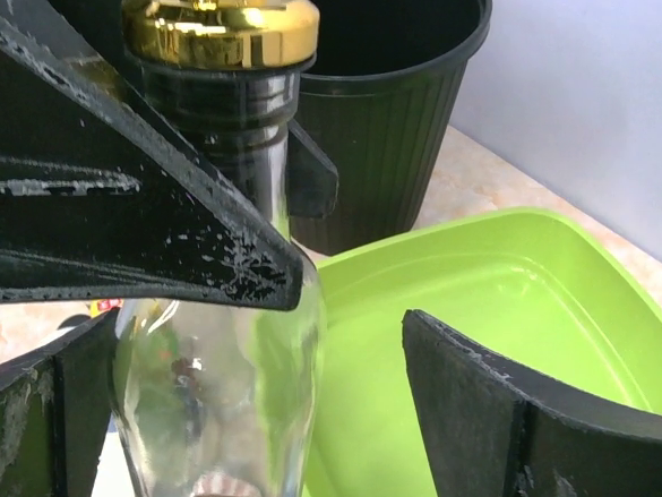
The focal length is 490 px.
how far away is pixel (229, 220) from the camera in this shot
No need to be exact. 8 cm
Can you see whether pixel (251, 411) or pixel (223, 207) is farther from the camera? pixel (251, 411)
Which one is farther, camera-wise: pixel (492, 384) or pixel (223, 470)? pixel (223, 470)
